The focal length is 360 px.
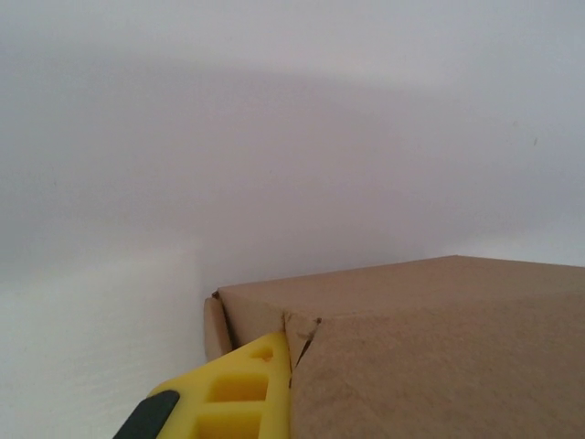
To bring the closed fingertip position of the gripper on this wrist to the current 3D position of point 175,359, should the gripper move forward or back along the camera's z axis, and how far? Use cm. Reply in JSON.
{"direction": "forward", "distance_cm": 7.3}

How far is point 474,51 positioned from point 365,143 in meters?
0.156

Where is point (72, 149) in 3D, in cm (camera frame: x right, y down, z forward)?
(-9.9, -3.2, 16.2)

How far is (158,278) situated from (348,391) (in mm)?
129

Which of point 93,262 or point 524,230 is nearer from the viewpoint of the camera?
point 93,262

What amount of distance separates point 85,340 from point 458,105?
0.291m

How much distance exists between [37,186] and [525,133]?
358 millimetres

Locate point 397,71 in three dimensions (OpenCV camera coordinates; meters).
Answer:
(0.078, -0.106, 0.257)

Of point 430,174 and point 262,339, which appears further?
point 430,174

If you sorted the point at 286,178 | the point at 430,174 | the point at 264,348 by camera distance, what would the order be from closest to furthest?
the point at 264,348, the point at 286,178, the point at 430,174

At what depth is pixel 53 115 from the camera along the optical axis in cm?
16.1

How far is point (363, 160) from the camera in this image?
0.757ft

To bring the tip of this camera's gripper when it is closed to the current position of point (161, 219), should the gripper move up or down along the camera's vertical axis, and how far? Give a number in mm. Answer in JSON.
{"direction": "up", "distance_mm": 34}

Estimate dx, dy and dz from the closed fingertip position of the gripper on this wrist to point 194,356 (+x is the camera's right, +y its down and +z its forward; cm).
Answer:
(-4.7, 3.0, 7.6)

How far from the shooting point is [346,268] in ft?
0.697

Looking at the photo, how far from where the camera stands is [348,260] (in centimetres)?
21.4

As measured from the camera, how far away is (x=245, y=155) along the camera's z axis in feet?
0.646

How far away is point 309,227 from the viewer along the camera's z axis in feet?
0.676

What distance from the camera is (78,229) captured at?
158 millimetres

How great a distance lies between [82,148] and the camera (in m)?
0.163

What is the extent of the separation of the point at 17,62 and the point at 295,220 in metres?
0.150

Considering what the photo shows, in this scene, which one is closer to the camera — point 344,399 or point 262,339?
point 344,399

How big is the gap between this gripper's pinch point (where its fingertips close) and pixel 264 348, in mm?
14

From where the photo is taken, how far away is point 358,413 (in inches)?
2.30

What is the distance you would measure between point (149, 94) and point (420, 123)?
0.184m

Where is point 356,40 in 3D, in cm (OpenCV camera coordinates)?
(4.6, -12.3, 24.5)

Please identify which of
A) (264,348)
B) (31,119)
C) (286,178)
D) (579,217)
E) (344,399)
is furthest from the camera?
(579,217)
